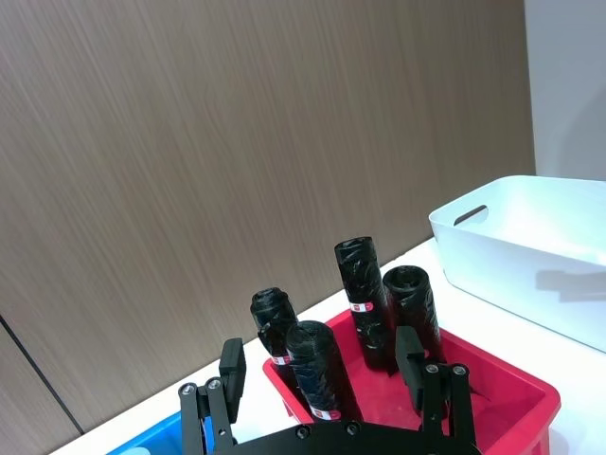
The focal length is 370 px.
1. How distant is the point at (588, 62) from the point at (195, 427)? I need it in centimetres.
86.6
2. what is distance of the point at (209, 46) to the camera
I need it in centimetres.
49.9
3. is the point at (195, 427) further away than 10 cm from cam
yes
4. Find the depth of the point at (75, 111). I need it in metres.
0.444
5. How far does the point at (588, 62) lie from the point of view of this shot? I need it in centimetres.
68.2
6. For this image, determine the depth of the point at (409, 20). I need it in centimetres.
63.1
